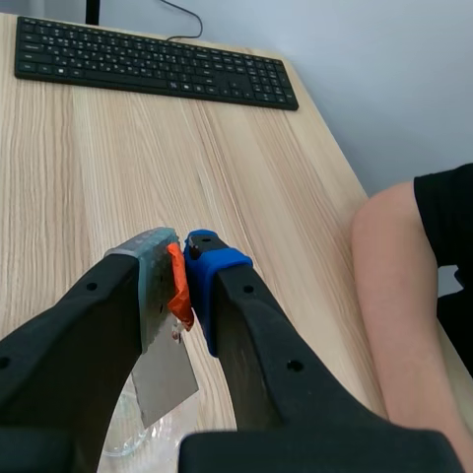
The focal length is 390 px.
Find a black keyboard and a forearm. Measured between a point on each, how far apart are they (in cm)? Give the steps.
Black keyboard: pixel (155, 61), depth ≈ 56.3 cm
Forearm: pixel (400, 326), depth ≈ 38.1 cm
Offset across the image ≈ 44.1 cm
Depth offset = 56.3 - 38.1 = 18.2 cm
Distance = √(offset across the image² + depth offset²) = √(44.1² + 18.2²) = 47.7 cm
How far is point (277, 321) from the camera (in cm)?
7.7
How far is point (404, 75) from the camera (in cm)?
63.9
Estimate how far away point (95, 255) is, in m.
0.379
